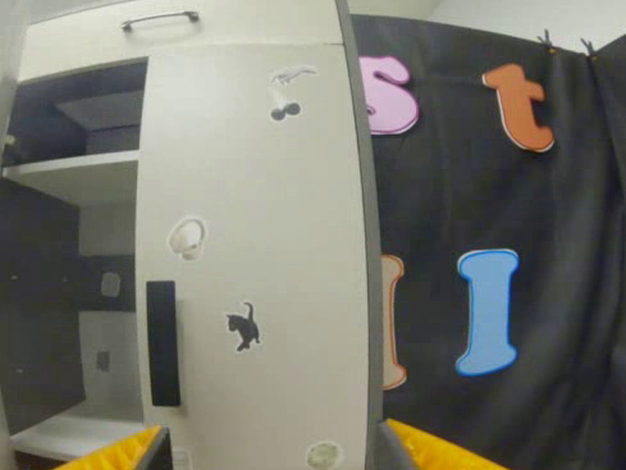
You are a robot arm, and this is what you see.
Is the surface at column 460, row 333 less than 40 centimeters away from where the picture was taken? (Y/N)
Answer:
N
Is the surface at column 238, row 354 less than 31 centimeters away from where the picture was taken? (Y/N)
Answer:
N
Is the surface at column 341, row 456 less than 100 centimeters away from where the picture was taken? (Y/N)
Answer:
Y
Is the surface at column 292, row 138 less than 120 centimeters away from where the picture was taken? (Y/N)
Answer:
Y
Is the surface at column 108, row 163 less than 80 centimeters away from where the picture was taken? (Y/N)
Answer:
Y
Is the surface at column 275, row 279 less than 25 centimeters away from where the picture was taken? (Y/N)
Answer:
N
